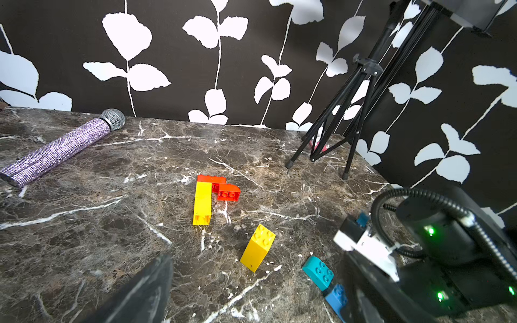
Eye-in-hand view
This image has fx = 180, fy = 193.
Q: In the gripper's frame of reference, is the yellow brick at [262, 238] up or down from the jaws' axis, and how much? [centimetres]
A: 14.8 down
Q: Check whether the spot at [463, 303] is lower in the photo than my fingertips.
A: Yep
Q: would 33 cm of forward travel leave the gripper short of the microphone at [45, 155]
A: Nope
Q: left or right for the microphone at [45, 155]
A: left
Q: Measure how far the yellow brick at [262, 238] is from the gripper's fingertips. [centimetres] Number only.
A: 20.3
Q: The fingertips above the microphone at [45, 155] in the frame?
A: Nope
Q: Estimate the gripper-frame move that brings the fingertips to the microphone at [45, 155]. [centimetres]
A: 38.0 left, 5.9 down, 23.4 forward
